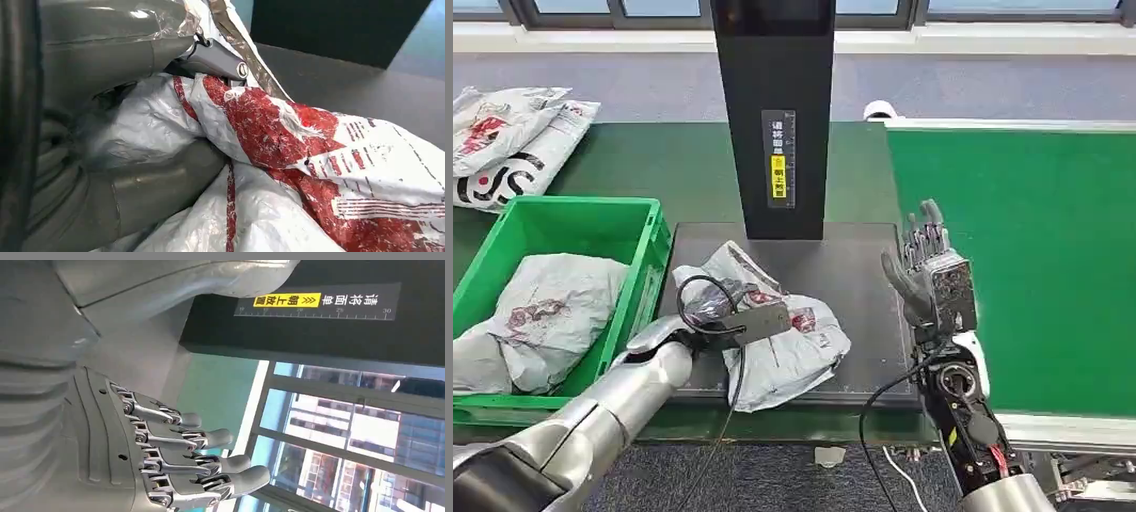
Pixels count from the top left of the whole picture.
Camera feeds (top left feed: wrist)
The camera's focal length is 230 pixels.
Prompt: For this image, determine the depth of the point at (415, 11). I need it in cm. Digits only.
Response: 19.4

